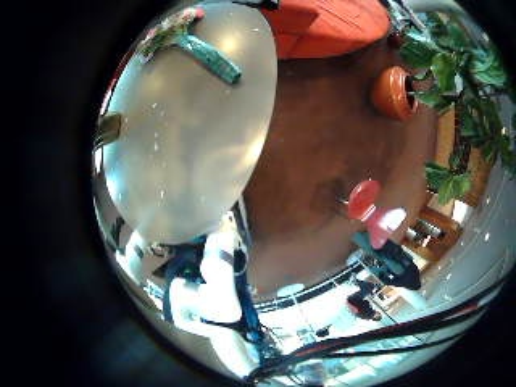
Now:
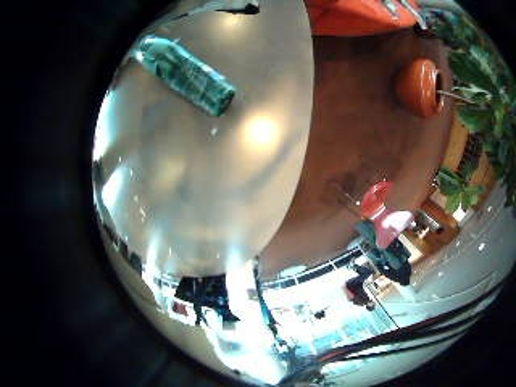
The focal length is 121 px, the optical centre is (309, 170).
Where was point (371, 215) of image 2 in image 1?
[362, 216]
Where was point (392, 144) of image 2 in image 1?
[376, 150]
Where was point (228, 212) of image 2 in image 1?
[222, 141]
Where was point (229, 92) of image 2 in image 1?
[238, 73]
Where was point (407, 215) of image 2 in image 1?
[400, 213]
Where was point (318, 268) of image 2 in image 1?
[318, 286]
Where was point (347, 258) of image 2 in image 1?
[348, 274]
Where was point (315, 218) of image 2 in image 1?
[308, 227]
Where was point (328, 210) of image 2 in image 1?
[320, 218]
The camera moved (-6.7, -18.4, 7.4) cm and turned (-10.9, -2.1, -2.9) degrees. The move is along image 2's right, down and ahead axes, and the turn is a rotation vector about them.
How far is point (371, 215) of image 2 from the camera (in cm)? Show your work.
Match in image 1: (362, 216)
Lens distortion: too large to triangulate
Depth by eye ≈ 116.5 cm
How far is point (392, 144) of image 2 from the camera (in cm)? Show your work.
Match in image 1: (376, 150)
Lens distortion: too large to triangulate
Depth by eye ≈ 141.6 cm
